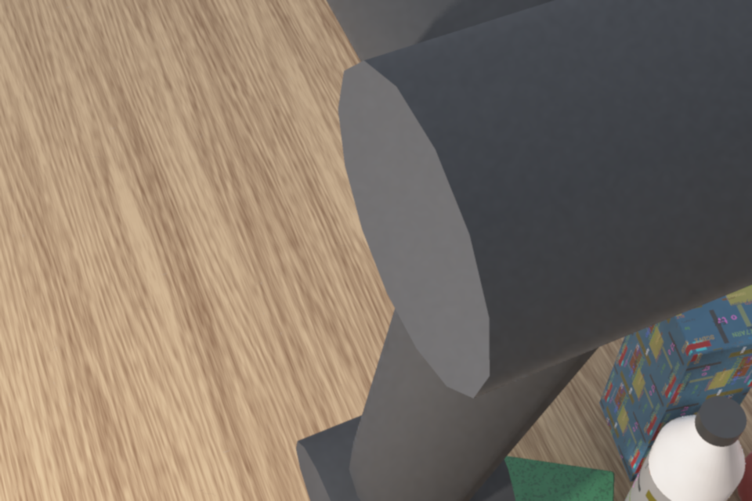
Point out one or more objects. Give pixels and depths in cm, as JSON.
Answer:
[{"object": "bottle", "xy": [695, 456], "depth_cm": 73.3}]

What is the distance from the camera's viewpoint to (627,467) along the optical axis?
0.899 m

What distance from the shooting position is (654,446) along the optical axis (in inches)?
30.32

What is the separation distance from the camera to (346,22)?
1.223ft

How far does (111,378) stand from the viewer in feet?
3.106

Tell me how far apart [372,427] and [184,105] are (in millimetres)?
669

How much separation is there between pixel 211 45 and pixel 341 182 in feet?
0.759

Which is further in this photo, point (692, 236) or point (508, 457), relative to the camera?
point (508, 457)

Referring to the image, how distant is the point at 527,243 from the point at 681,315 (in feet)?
1.691

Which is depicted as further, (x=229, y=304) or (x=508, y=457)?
(x=229, y=304)

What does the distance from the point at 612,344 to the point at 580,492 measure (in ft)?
0.529

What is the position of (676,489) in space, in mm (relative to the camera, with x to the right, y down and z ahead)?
(203, 162, 752)

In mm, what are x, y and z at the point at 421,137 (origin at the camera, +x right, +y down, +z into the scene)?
(11, -27, 265)

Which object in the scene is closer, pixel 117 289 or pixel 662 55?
pixel 662 55

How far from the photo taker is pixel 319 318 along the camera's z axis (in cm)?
98.3

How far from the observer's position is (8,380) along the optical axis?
94.4cm

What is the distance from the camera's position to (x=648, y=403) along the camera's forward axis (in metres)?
0.824

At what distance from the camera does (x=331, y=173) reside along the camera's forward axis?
3.535 ft
